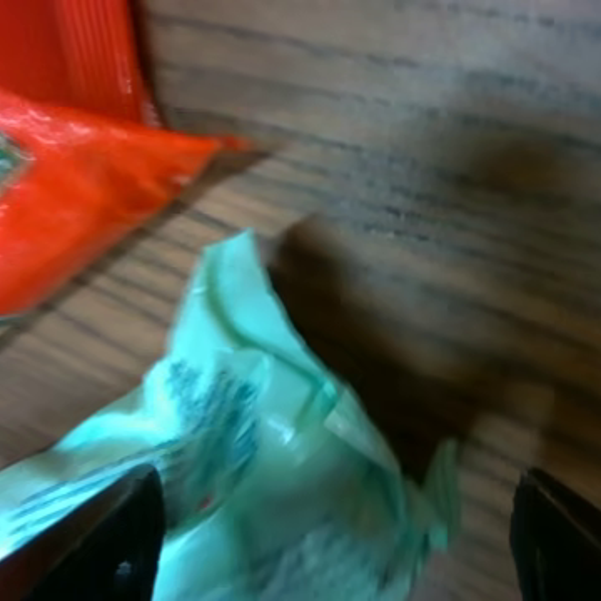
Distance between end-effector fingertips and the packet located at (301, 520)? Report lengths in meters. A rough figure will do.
0.01
